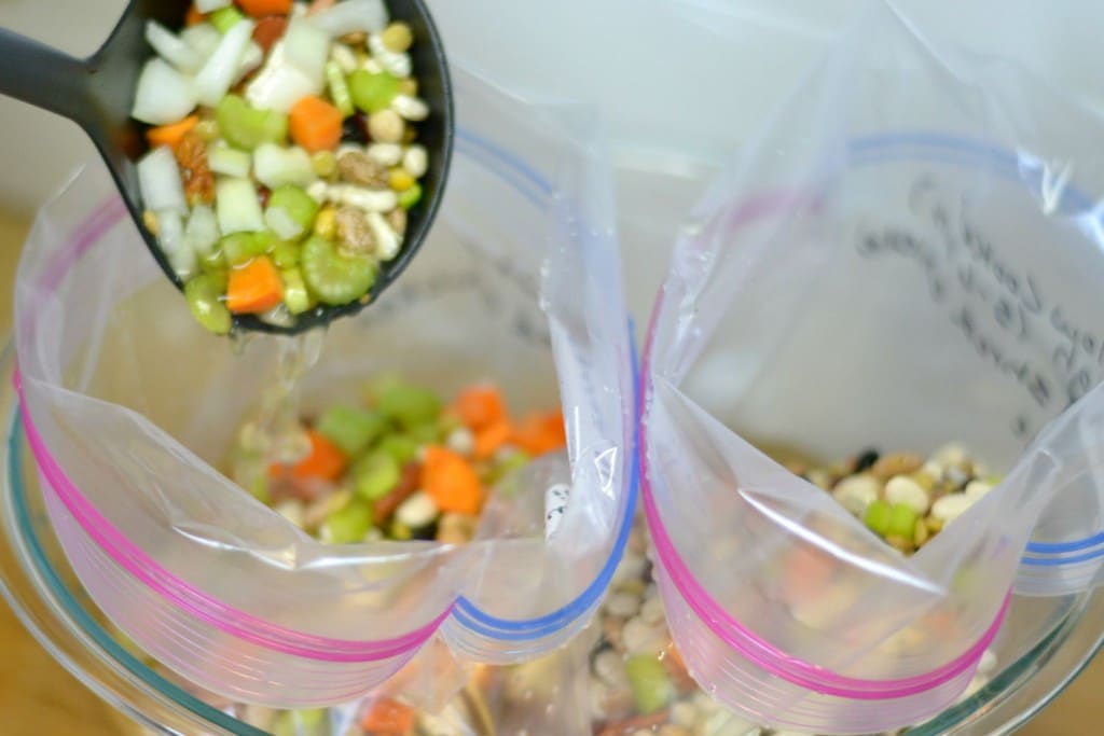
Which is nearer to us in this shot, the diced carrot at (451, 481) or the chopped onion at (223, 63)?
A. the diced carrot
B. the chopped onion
B

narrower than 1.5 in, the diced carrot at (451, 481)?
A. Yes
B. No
A

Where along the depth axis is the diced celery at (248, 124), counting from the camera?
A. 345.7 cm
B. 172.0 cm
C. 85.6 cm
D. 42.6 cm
D

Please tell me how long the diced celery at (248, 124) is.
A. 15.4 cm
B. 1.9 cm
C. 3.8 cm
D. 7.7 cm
B

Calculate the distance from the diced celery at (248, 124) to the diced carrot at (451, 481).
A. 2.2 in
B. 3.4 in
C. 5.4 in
C

